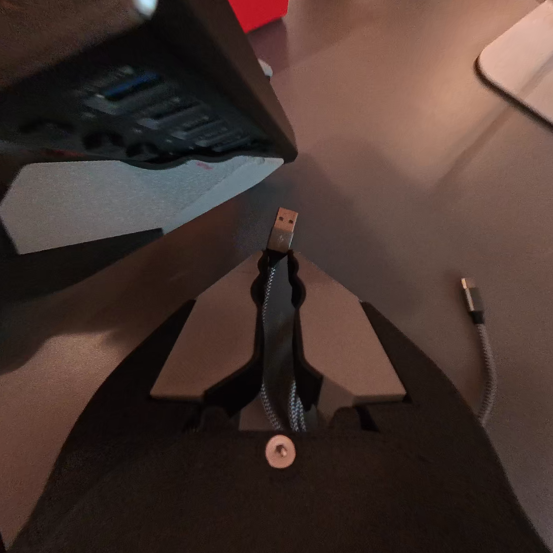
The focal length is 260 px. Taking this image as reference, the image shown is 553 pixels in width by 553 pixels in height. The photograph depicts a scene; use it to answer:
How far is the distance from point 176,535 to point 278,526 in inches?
0.63

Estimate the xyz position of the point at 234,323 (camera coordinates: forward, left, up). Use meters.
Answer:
(0.085, 0.014, -0.016)

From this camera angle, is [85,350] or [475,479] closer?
[475,479]

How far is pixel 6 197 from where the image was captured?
0.074 meters

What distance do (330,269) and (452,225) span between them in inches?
3.81

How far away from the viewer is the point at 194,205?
0.319 feet

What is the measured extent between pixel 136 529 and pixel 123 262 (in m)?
0.163

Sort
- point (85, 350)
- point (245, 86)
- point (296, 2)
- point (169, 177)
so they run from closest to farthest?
1. point (245, 86)
2. point (169, 177)
3. point (85, 350)
4. point (296, 2)

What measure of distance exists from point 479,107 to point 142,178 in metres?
0.274

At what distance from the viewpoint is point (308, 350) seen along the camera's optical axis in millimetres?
76

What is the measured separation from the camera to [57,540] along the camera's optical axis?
4.0 centimetres

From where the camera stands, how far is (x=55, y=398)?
14.9 cm

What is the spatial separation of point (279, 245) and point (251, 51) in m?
0.088

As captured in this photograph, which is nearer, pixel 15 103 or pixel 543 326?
pixel 15 103

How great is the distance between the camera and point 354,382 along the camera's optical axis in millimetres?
67

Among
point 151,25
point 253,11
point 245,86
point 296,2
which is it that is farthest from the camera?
point 296,2

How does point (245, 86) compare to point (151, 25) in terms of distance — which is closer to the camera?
point (151, 25)

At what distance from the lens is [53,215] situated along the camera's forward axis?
0.259 ft

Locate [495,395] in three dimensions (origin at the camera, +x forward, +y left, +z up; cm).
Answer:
(15.0, -13.0, -7.1)

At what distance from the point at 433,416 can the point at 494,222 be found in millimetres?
188

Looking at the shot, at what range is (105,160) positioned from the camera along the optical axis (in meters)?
0.081

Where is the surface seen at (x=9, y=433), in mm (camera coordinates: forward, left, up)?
(144, 148, -88)

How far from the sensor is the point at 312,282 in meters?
0.106
